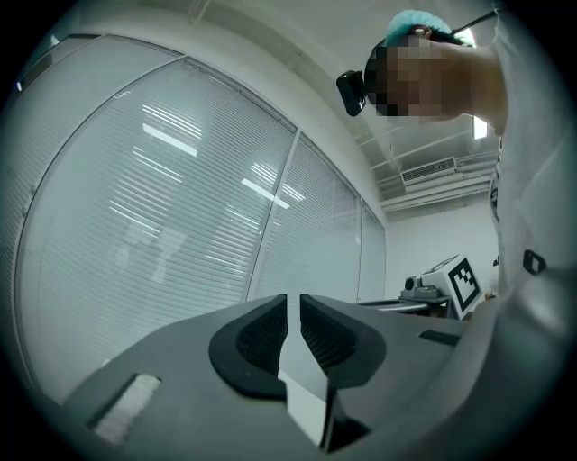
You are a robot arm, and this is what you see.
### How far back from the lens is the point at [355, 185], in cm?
About 146.4 centimetres.

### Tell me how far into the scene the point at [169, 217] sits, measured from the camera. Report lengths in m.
Its depth is about 0.410 metres.

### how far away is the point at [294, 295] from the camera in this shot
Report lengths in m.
It's roughly 0.716 metres from the lens.

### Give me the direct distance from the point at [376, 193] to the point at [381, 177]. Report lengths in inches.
Around 19.2 inches, point to point.

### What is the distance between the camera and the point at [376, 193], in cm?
Its depth is about 203.9 centimetres.

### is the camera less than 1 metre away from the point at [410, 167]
Nope.

